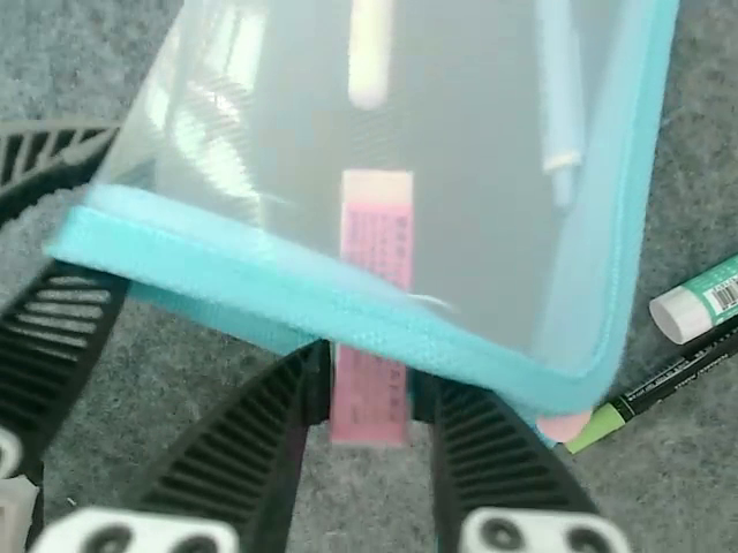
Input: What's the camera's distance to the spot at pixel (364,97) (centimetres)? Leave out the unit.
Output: 16
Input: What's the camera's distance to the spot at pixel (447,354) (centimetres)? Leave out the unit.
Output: 11
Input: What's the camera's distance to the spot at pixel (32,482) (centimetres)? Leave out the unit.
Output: 22
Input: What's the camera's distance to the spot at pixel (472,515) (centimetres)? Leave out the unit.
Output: 8
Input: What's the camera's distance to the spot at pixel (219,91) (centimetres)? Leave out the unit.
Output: 16
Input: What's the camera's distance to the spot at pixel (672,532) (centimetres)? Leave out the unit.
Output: 23
